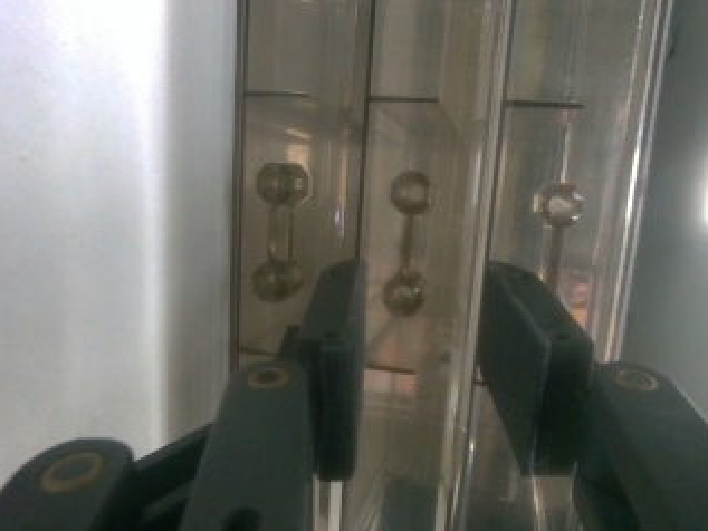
Question: From the camera, how far is point (x=704, y=295)? (Unit: m) Tell me briefly.
Answer: Approximately 2.534 m.

Question: How far into the scene is point (x=642, y=382), counting from the camera? (Unit: m) Tell me briefly.
Answer: Looks like 0.065 m.

Question: Point (x=90, y=268) — depth? (Unit: m) Tell me briefly.
Answer: Somewhere near 0.095 m.

Question: Judging from the image, how far is point (x=90, y=268) from point (x=68, y=288)? (Unit: m) Answer in a sentence.
Answer: It's about 0.006 m.

Question: Tell me if point (x=380, y=157) is nearer to the camera than 0.2 m.
Answer: yes

Question: Is point (x=68, y=288) set back farther from the camera than point (x=686, y=362)?
Answer: no

Question: Would point (x=117, y=389) be more than 0.2 m from the camera in this shot?
Answer: no

Question: Point (x=380, y=157) from point (x=704, y=295), distance? (Unit: m) Tell me briefly.
Answer: Best guess: 3.083 m.

